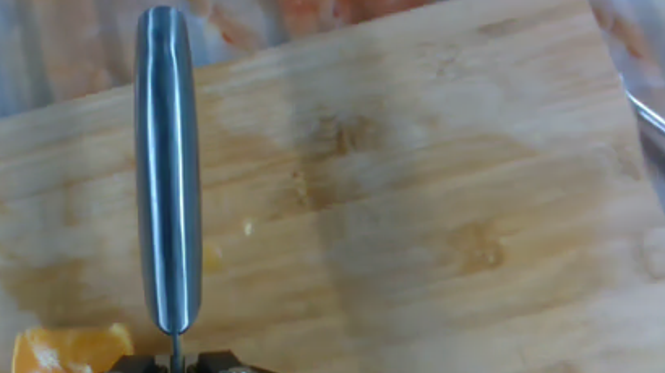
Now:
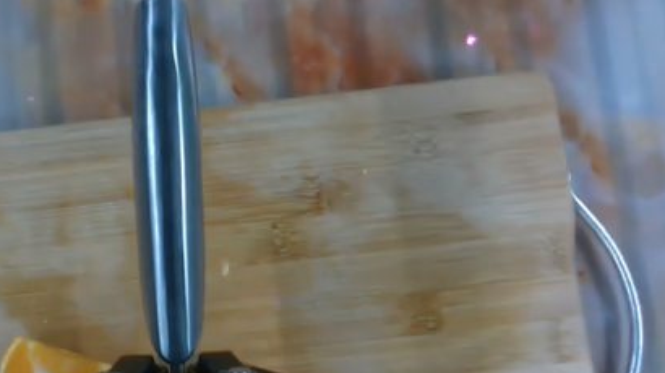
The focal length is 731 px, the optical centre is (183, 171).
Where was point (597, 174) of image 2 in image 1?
[638, 58]
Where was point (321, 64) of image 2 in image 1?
out of view
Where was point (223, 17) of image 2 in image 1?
out of view
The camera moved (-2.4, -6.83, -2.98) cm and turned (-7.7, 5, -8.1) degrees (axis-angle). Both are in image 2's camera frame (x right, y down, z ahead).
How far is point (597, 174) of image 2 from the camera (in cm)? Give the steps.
In image 1: (638, 58)
Lens distortion: small
With the camera's turn undone = (638, 58) rotated by (7.7, -5, 8.1) degrees = (581, 23)
Parallax in y = 23 − 174 = -151 px
Pixels from centre = 23 − 171 = -148 px
Depth = (focal length × move down − pixels from centre × move ahead) / parallax = (731 × (-6.83) − (-148) × (-2.98)) / (-151) = (-4992.73 − 441.04) / (-151) = -5433.77 / (-151) = 36.0 cm
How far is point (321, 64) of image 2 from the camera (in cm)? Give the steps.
In image 1: out of view, so can't triangulate
Depth by eye ≈ 37.0 cm
